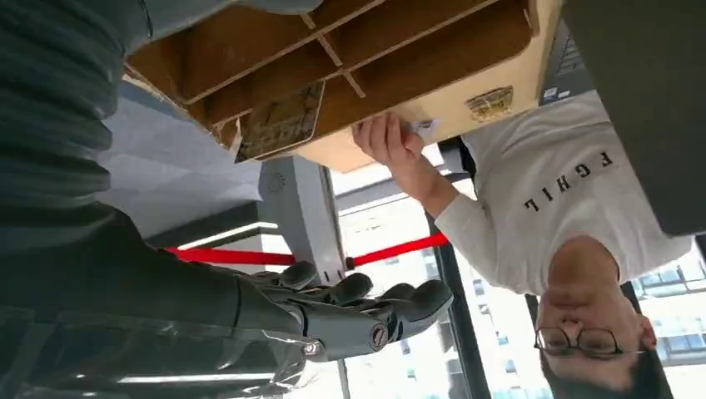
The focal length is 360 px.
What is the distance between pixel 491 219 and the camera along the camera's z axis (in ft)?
2.87

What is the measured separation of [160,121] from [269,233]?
1.71 meters

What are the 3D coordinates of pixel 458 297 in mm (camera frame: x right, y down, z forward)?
(953, 870, 3284)

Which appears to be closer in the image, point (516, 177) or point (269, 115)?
point (269, 115)

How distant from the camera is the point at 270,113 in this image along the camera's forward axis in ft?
0.73

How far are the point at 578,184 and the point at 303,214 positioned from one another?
932mm

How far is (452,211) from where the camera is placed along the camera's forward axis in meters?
0.86

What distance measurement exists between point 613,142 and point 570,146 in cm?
8.4

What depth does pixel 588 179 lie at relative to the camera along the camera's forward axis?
0.78m

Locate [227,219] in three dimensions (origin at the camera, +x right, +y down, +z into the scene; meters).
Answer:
(-1.155, 0.155, 3.294)

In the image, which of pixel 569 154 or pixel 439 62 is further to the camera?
pixel 569 154

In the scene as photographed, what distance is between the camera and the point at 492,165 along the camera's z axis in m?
0.91

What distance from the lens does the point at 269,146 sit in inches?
8.15

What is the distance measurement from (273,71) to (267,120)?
3.8 cm

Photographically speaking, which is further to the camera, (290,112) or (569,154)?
(569,154)

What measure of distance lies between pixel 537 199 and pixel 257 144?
2.519 ft

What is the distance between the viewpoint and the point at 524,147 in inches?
33.99

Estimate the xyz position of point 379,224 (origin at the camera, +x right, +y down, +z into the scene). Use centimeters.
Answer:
(27.7, 24.9, 396.3)

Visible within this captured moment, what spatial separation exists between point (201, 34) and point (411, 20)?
13.5cm

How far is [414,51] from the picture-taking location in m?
0.23

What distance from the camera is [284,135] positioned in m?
0.21
